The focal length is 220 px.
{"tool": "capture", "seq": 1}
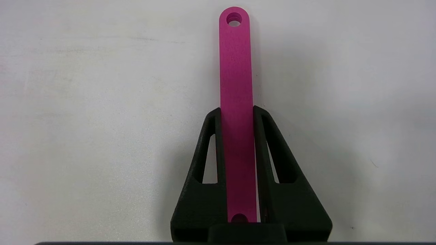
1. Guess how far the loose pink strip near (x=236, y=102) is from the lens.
119 millimetres.
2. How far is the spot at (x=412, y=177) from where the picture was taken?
117 millimetres.
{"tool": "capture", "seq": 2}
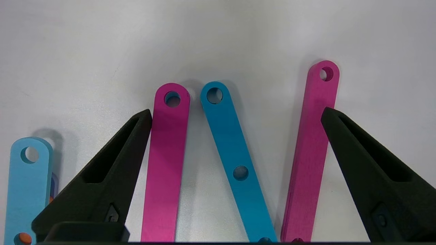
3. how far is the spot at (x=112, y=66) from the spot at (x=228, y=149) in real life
86 millimetres.
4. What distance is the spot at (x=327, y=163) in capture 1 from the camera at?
119 millimetres.
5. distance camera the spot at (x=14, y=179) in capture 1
124 millimetres.
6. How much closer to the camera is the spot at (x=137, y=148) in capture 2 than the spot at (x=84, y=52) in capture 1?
26 millimetres.
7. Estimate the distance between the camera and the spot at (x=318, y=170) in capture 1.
119 millimetres.
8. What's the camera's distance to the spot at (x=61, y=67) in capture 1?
131 millimetres.
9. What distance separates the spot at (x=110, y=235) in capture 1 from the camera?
119 millimetres.
